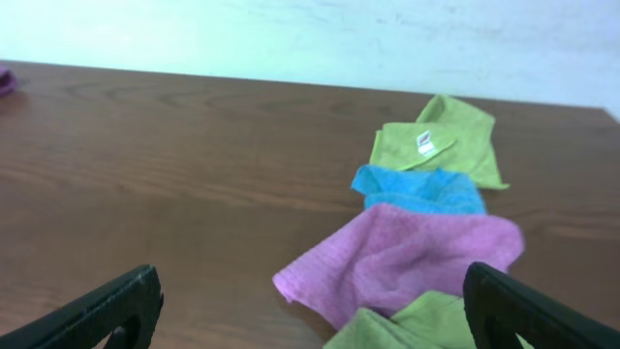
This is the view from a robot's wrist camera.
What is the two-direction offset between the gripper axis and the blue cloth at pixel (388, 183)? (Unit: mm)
Right by 106 mm, then down by 114 mm.
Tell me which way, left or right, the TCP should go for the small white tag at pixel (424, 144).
Right.
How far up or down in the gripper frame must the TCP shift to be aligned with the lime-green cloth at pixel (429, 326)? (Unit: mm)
Down by 151 mm.
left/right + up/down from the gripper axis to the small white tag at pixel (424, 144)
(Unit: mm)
Right by 167 mm, then down by 80 mm.
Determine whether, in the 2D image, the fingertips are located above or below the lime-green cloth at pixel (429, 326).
Above.
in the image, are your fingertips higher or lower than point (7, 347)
Higher.
